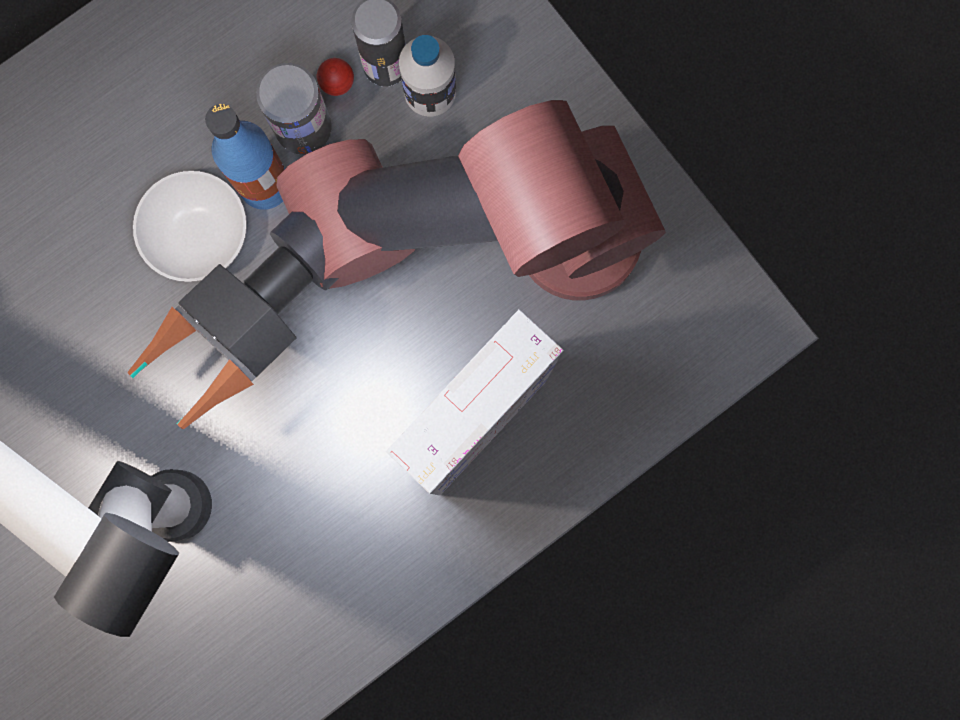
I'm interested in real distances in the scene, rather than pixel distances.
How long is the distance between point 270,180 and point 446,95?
221 mm

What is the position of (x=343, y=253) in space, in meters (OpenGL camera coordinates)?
(-0.134, 0.105, -1.148)

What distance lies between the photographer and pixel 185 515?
125.7 cm

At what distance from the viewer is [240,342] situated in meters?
1.125

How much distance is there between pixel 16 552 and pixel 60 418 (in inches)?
6.11

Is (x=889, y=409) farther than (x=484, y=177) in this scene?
Yes

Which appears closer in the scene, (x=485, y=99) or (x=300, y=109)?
(x=300, y=109)

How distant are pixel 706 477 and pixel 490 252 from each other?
31.18 inches

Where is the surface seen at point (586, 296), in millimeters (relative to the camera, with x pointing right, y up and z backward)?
(119, 71, -1303)

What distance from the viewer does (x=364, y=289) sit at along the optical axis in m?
1.334

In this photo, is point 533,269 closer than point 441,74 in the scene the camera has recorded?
Yes

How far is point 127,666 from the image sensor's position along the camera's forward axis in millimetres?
1282

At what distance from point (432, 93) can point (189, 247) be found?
32.9 cm

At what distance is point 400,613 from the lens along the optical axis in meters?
1.289

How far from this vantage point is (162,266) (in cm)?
130.8

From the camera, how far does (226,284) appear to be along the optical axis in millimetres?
1165

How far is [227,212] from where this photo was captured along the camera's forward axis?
4.371ft
